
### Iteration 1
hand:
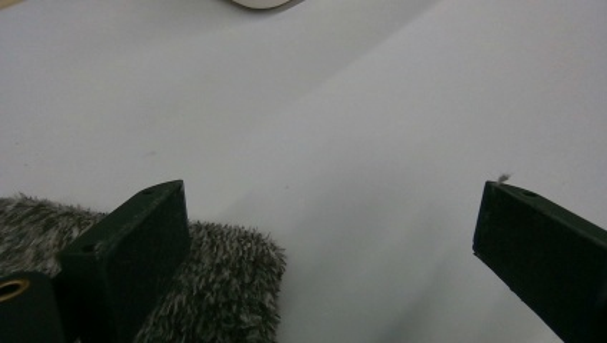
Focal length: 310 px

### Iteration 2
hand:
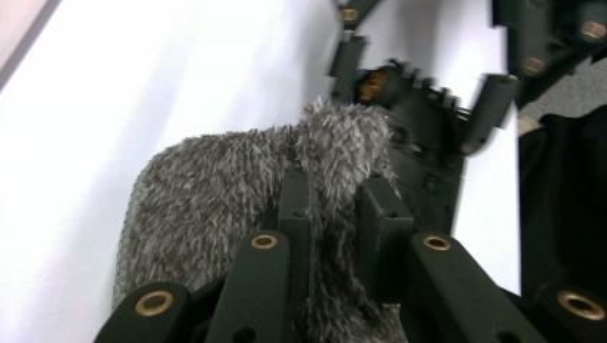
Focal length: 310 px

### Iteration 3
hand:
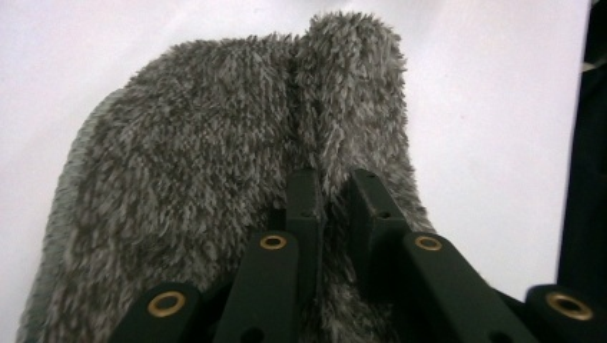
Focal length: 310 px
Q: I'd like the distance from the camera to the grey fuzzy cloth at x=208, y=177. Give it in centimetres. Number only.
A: 10.7
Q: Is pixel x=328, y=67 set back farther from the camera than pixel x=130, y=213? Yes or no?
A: Yes
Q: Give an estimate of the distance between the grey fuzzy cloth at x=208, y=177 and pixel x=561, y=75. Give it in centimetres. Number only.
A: 21.1
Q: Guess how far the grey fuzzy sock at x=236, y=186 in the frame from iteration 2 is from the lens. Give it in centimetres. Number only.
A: 9.8
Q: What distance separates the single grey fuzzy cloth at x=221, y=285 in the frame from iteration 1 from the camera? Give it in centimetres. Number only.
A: 10.5
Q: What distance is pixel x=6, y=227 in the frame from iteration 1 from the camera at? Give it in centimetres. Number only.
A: 12.3
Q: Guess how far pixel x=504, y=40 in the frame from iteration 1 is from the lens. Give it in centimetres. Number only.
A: 22.1
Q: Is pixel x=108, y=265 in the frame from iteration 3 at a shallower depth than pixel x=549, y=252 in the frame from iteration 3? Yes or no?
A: Yes
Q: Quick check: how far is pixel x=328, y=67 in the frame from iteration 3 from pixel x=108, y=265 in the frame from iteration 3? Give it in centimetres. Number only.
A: 9.8
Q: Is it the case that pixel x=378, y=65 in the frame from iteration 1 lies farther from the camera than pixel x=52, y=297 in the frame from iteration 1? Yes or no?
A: Yes
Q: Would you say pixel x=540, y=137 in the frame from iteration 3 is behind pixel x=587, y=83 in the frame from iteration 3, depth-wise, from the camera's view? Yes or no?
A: No
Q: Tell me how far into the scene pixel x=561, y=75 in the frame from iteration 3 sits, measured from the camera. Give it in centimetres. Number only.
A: 18.4
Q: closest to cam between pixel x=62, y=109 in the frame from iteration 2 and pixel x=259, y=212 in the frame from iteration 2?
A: pixel x=259, y=212 in the frame from iteration 2
